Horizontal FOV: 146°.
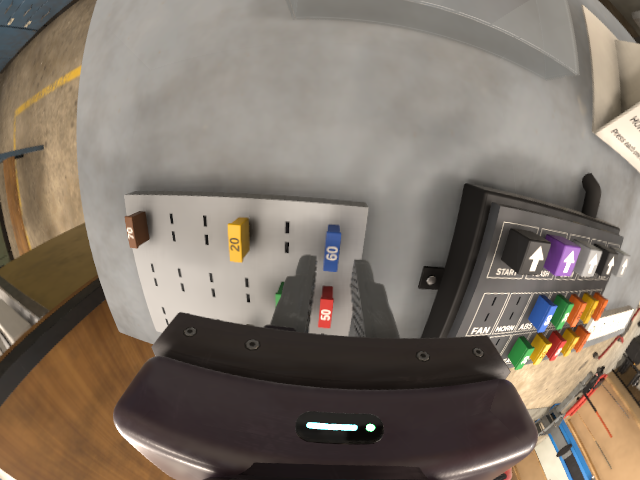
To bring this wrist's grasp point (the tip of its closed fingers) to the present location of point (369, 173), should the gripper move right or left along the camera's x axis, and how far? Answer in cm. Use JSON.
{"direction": "right", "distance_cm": 3.1}

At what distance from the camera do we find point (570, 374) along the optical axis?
157.1 cm

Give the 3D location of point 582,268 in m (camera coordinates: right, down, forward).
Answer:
(0.233, 0.025, 0.135)

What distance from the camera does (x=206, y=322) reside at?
73mm

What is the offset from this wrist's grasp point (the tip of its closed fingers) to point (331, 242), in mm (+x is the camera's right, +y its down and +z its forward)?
(-1, -18, 12)

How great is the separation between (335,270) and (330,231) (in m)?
0.030

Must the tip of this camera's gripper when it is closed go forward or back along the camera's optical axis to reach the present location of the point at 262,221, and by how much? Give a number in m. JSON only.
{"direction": "forward", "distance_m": 0.033}

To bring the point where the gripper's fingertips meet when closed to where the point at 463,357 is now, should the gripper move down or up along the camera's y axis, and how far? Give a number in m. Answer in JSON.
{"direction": "down", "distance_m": 0.017}

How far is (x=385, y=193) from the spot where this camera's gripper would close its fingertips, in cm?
8.2

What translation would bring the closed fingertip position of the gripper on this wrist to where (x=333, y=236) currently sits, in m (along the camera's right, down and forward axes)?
(0.000, -0.022, 0.011)

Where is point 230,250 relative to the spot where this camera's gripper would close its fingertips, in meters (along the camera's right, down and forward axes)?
(-0.077, -0.012, 0.019)

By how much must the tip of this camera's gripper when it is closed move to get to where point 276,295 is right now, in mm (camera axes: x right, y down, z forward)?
(-43, 24, 31)

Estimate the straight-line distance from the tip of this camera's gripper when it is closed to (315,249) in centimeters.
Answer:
4.3

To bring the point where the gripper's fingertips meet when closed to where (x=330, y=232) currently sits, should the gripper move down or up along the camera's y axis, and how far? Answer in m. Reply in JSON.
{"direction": "up", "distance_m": 0.025}

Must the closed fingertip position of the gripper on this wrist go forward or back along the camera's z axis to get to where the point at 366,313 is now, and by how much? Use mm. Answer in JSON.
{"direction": "back", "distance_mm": 56}

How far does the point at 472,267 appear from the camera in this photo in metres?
0.178

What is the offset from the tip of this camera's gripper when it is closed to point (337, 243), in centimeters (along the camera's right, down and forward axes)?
(0.3, -1.8, 1.2)

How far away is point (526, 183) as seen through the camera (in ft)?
0.605
